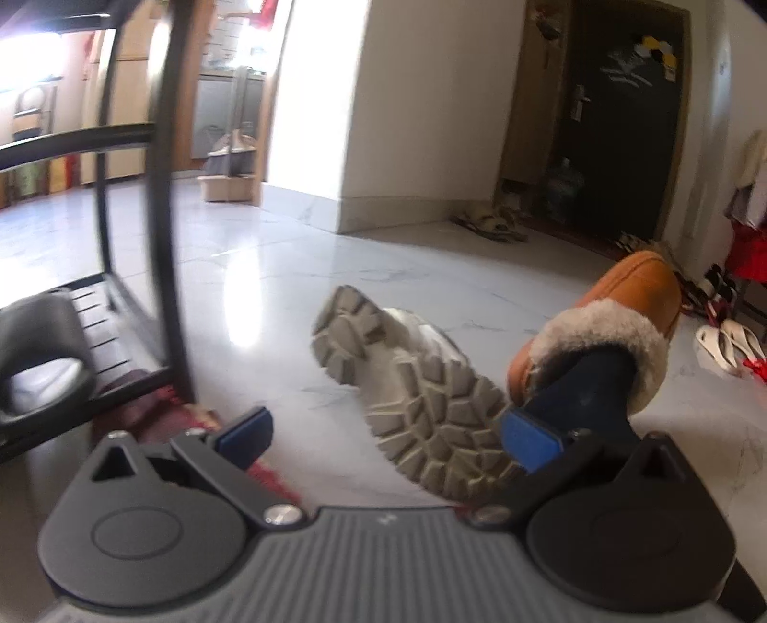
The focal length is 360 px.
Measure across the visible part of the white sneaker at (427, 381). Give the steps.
True size ≈ 10.6 cm
Edges: (374, 434), (459, 351)
Size in the image = √((459 - 374)² + (434 - 351)²) = 119 px
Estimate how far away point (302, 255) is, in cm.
72.6
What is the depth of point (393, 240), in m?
0.940
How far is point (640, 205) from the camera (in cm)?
178.8
